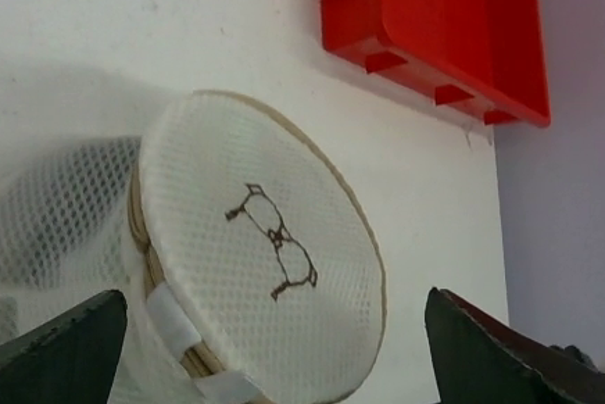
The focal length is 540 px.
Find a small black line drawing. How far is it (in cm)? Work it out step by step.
Pixel: (280, 238)
Opposite edges: (246, 199), (297, 286)
Size in the image = √((297 − 246)² + (286 − 199)²) = 101 px
Physical size ≈ 4.5 cm
Distance = focal length × physical size / size in the image = 540 × 4.5 / 101 = 24.1 cm
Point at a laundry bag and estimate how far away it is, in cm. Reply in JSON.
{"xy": [235, 239], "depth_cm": 22.4}
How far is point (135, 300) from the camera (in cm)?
20.1
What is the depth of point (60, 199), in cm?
29.7
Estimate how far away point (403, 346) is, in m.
0.55
